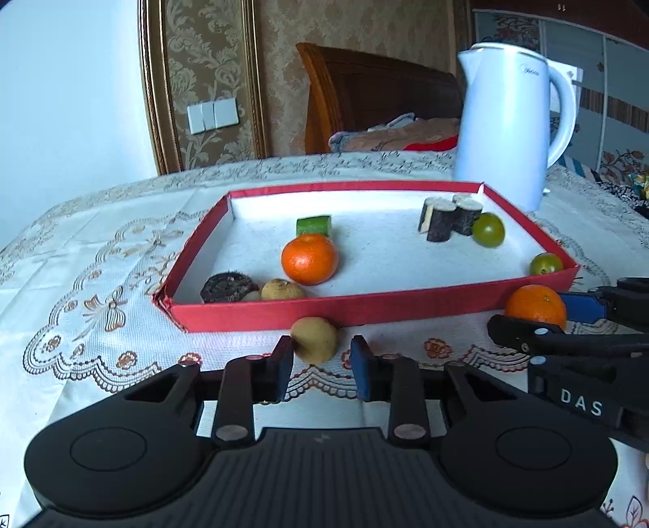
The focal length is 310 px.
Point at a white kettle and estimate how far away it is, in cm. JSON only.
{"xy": [507, 122], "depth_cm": 31.2}
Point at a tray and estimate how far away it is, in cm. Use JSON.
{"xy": [365, 311], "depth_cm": 18.9}
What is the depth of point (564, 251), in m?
0.206
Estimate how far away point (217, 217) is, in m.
0.302
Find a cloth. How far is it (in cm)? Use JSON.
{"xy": [102, 244], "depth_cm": 33.2}
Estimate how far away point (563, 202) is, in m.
0.389
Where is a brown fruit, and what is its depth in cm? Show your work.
Pixel: (314, 339)
Endpoints: (310, 317), (322, 363)
Size in pixels = √((322 − 310)² + (363 − 317)²) = 48 px
Actual size ≈ 2.8 cm
Depth = focal length × actual size ÷ size in pixels = 310 × 2.8 ÷ 48 = 18.1 cm
